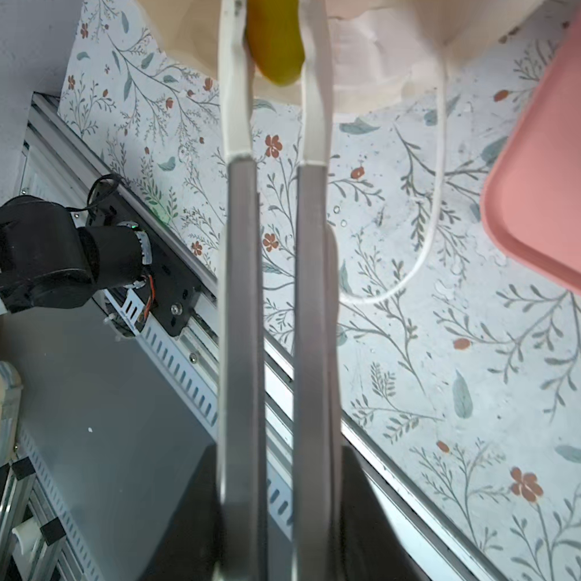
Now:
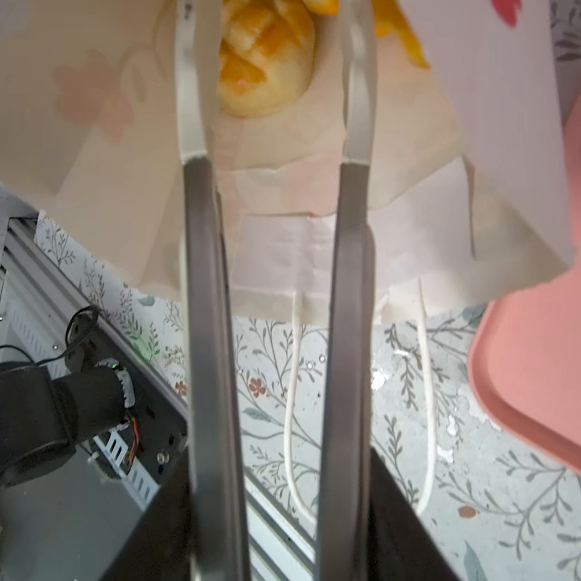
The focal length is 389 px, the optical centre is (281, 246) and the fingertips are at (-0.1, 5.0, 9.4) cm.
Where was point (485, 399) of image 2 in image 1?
[494, 231]
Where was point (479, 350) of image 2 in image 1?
[493, 185]
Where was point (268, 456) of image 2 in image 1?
[276, 305]
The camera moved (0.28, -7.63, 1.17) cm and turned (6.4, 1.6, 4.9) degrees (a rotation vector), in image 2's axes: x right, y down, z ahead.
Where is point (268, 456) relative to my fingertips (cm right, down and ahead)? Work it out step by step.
Same point in image 1: (276, 305)
Lens distortion: small, but non-square pixels can throw off triangulation
Estimated depth ≈ 32.3 cm
Right of the camera ≈ -1.1 cm
Down from the camera ≈ 16.3 cm
Offset = (right, down, depth) - fingertips = (-1.1, 16.3, 32.3) - (-0.1, 5.0, 9.4) = (-1.0, 11.3, 22.9) cm
Between the fingers? no
